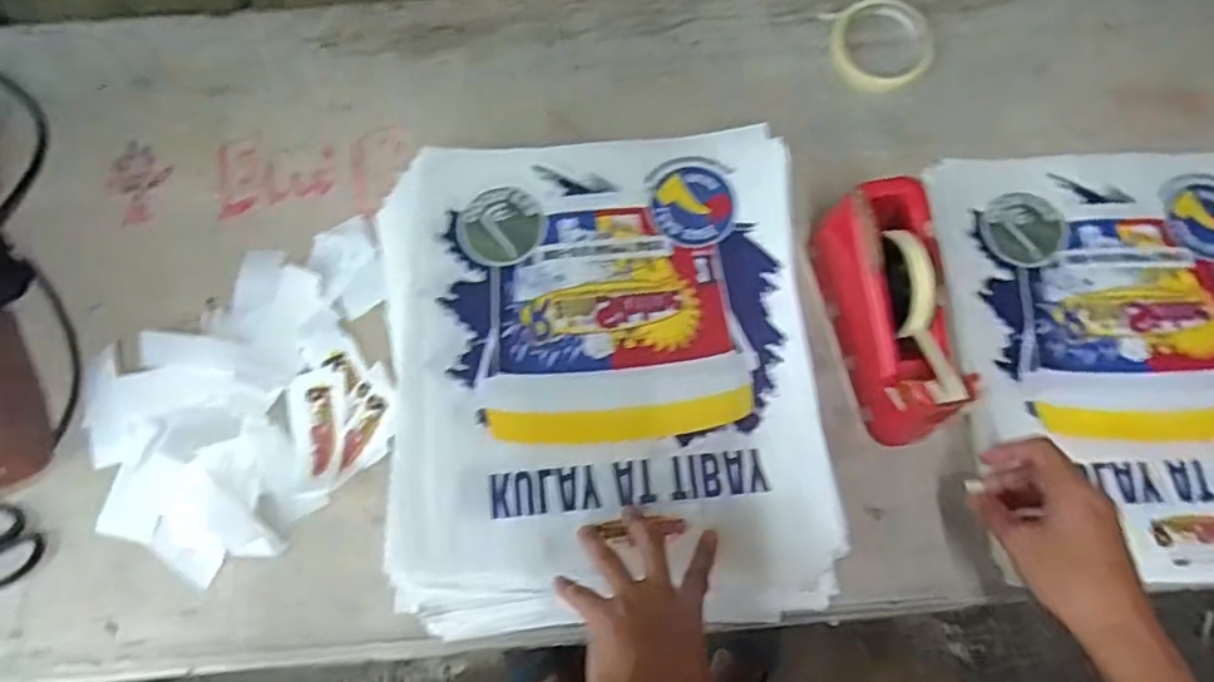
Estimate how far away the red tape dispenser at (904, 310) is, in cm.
58.0
